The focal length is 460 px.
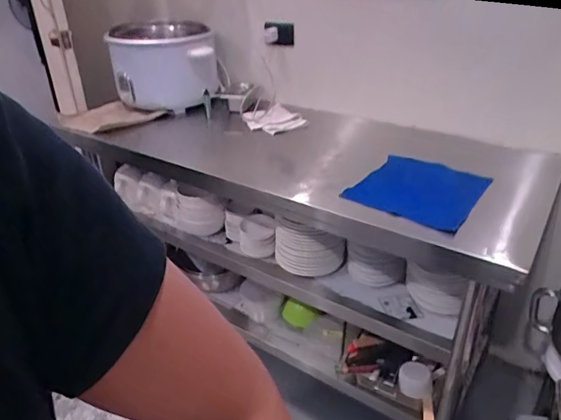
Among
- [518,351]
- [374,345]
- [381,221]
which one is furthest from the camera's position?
[518,351]

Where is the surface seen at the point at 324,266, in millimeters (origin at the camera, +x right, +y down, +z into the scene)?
(124, 160, 1296)

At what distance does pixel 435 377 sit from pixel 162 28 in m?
1.542

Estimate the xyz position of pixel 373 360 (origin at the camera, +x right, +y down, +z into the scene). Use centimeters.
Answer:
(25.9, 41.9, 127.8)

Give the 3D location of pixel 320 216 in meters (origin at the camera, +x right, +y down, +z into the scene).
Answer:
(0.091, 0.016, 1.046)

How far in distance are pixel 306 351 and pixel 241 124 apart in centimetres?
83.6

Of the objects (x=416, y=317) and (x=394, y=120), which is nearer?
(x=416, y=317)

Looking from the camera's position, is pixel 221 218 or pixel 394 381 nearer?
pixel 394 381

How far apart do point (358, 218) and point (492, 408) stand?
956 millimetres

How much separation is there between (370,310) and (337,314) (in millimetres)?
96

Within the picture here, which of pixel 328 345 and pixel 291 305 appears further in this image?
pixel 291 305

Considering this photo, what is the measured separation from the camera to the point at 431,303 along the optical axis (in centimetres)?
122.0

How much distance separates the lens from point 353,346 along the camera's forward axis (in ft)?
4.299

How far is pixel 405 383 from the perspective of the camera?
118.5cm

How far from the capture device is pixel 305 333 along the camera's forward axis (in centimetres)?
145.1

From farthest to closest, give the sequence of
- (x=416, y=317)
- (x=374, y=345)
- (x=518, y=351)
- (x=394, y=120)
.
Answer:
1. (x=518, y=351)
2. (x=394, y=120)
3. (x=374, y=345)
4. (x=416, y=317)

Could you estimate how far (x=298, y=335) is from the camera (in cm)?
140.6

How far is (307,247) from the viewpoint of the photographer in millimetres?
1265

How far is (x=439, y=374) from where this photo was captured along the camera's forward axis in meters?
1.204

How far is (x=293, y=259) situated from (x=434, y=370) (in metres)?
0.478

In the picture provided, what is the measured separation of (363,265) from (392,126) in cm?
48.6

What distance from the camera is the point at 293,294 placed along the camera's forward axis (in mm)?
1335

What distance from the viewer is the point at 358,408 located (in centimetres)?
137.9
